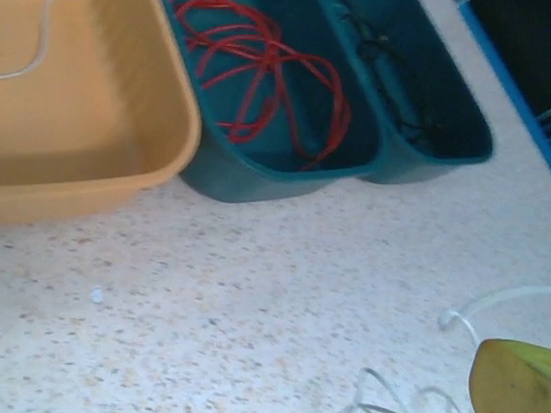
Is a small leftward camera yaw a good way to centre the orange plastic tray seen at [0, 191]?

yes

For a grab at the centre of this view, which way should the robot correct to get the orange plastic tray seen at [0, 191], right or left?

left

